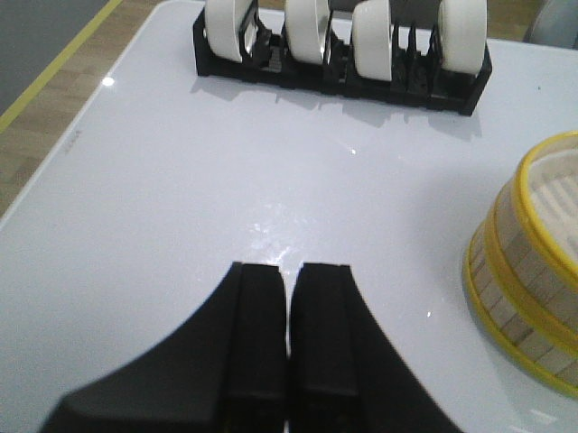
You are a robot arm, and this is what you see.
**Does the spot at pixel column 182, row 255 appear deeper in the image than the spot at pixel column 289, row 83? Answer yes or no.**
No

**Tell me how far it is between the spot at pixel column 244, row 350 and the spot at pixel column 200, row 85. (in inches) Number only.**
24.0

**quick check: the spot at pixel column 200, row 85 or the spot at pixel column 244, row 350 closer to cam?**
spot at pixel column 244, row 350

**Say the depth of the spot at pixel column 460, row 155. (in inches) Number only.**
22.9

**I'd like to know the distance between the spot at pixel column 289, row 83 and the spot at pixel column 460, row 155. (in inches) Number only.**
10.2

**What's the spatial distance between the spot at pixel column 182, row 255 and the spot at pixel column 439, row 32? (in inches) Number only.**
18.3

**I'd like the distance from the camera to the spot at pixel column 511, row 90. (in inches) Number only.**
27.0

